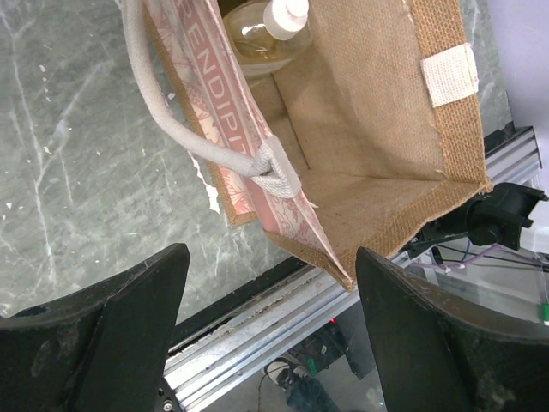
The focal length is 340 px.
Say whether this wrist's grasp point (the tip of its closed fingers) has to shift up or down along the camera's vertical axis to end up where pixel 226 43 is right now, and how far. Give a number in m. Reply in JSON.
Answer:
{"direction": "up", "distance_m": 0.108}

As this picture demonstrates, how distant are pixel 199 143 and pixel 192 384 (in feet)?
1.11

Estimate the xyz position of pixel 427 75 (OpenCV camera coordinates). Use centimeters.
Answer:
(12.1, -10.5, 26.3)

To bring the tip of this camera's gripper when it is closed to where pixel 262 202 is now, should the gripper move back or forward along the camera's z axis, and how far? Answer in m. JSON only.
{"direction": "forward", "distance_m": 0.163}

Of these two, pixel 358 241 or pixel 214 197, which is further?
pixel 214 197

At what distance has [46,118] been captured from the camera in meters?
0.35

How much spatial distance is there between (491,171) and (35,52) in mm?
724

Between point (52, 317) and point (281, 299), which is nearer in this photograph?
point (52, 317)

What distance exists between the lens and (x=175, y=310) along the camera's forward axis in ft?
0.43

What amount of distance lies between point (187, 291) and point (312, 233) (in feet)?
0.79

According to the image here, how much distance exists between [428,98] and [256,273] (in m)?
0.30

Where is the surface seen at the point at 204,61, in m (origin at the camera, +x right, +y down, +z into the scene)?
(-0.059, -0.126, 0.286)

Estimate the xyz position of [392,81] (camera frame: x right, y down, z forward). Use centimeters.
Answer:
(10.2, -10.9, 28.6)

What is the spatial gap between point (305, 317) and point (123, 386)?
0.43 meters

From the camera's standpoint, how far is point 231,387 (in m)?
0.46

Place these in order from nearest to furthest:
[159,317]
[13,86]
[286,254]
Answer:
[159,317] → [13,86] → [286,254]

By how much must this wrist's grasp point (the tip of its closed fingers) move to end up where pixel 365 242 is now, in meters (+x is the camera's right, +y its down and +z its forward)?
(0.067, 0.007, 0.098)

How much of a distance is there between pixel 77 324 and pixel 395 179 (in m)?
0.30

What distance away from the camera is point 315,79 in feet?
1.19

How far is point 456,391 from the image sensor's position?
6.5cm

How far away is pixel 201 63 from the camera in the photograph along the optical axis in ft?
0.97

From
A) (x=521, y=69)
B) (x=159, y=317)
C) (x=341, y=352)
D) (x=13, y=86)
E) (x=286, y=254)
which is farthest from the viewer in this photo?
(x=341, y=352)

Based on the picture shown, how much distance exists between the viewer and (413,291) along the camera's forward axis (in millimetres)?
92

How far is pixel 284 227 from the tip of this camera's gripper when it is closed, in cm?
15.0

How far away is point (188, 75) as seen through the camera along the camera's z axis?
0.39m

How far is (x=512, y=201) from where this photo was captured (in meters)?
0.46

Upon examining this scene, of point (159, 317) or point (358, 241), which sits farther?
point (358, 241)
